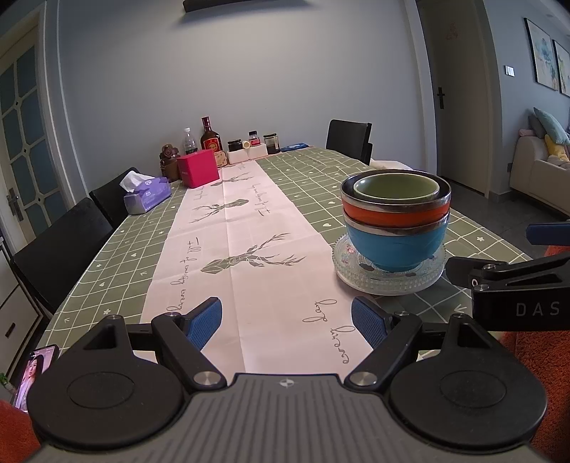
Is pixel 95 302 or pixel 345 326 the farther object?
pixel 95 302

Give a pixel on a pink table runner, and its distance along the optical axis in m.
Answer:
[235,249], 0.453 m

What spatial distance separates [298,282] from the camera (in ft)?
1.13

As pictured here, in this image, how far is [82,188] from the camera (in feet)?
3.77

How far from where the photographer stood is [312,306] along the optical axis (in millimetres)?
298

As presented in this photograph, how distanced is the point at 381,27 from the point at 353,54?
11.59 inches

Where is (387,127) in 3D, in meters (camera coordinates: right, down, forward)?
(0.601, -0.657, 1.399)

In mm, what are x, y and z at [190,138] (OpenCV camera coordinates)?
(-460, -482, 1160)

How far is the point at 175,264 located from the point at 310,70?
4.006 ft

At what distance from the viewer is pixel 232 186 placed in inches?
32.64

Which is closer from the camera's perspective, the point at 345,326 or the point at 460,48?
the point at 345,326

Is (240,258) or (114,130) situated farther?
(114,130)

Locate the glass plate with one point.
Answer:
[388,281]

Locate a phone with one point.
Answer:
(34,374)

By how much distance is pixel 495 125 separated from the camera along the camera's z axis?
5.506ft

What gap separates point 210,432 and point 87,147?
1.56 meters

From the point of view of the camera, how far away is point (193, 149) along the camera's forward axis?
1184 mm

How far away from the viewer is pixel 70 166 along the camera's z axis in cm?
107.8

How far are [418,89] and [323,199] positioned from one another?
1339 millimetres

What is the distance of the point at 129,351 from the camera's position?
66mm
